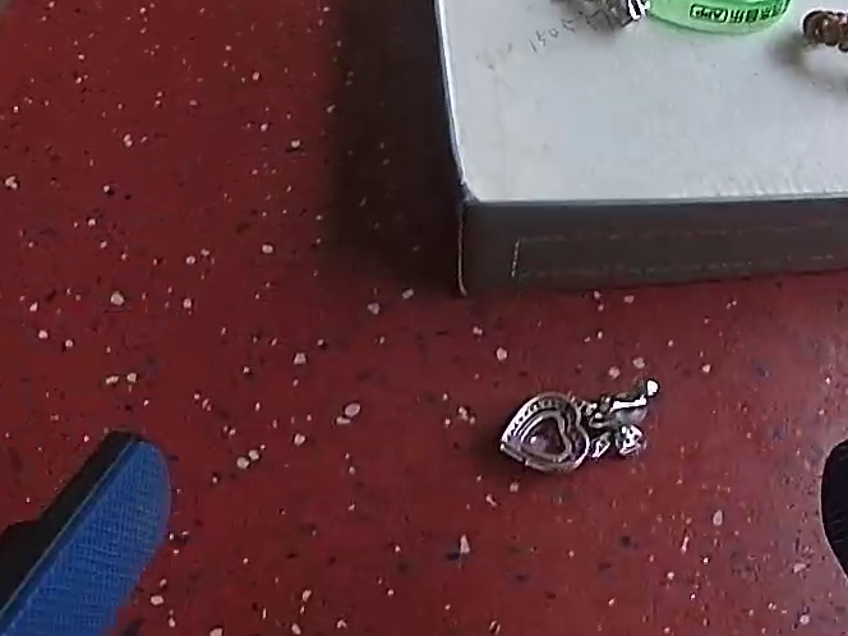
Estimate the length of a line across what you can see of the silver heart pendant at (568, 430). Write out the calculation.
True size ≈ 3.3 cm
Endpoints: (498, 442), (645, 418)
Size in pixels = √((645 - 498)² + (442 - 418)²) = 149 px
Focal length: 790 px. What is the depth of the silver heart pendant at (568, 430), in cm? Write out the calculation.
Distance from the camera = focal length × true size / size in pixels = 790 × 3.3 / 149 = 17.5 cm
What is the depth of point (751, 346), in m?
0.191
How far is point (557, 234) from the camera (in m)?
0.178
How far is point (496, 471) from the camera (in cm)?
16.8
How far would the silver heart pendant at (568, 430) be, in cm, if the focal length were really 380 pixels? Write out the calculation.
Distance from the camera = focal length × true size / size in pixels = 380 × 3.3 / 149 = 8.4 cm
